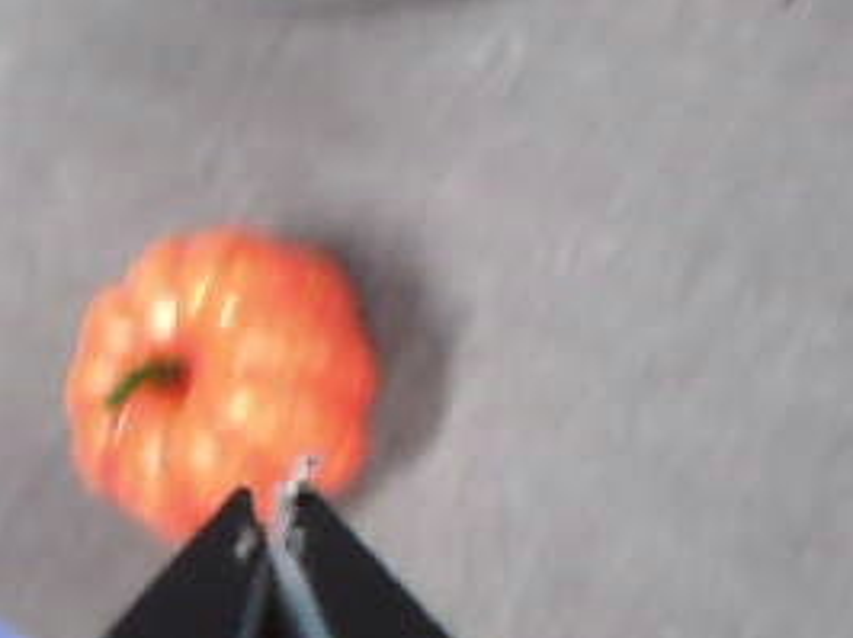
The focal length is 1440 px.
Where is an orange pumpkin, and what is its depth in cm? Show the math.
Pixel: (222, 370)
Opposite edges: (70, 418), (363, 335)
Size in the image = √((363 − 70)² + (418 − 335)²) = 305 px
Actual size ≈ 8.2 cm
Depth = focal length × actual size / size in the image = 1440 × 8.2 / 305 = 38.7 cm
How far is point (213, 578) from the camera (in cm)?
10.8
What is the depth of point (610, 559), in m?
0.357
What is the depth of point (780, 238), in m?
0.368
